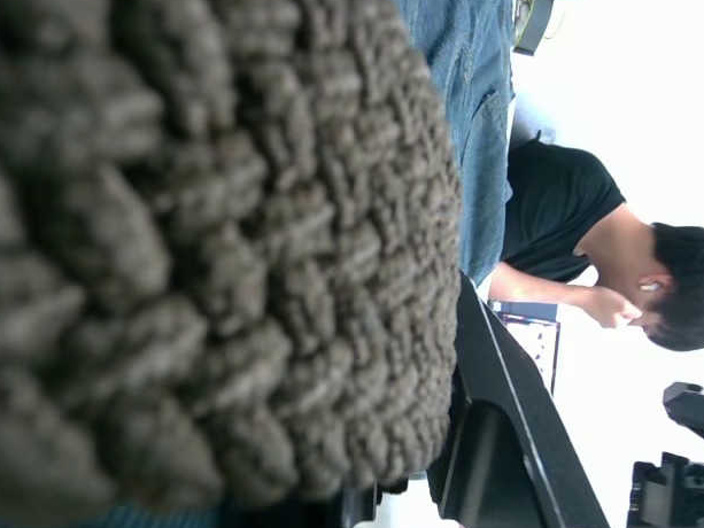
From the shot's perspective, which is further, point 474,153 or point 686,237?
point 686,237

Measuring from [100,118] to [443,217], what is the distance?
43 millimetres

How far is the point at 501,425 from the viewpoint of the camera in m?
0.06

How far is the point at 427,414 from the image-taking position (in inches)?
2.38

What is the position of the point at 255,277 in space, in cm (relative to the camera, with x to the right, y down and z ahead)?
(-1.0, 0.1, 4.5)

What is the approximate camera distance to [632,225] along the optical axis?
865 mm

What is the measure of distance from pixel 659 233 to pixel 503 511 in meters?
0.97

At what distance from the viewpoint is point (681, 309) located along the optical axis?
0.78 meters

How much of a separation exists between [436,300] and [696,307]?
918 millimetres

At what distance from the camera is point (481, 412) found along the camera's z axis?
6.2cm

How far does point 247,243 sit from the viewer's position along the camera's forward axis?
45mm

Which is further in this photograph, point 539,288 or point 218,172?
point 539,288

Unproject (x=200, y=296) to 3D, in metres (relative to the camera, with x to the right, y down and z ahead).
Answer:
(-0.014, 0.003, 0.043)

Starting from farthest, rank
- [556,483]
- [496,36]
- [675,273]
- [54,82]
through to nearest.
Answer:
[675,273]
[496,36]
[556,483]
[54,82]

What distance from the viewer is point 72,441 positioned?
0.133 ft

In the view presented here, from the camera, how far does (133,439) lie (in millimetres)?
42

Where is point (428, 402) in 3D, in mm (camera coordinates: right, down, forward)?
(10, 18, 60)

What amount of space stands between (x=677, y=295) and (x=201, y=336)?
0.95 meters

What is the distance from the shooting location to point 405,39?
0.06 metres

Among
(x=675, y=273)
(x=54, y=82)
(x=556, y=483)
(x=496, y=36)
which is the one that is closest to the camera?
(x=54, y=82)

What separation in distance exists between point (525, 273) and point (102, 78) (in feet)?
3.18

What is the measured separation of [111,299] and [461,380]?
0.149 ft

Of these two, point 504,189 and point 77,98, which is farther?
point 504,189
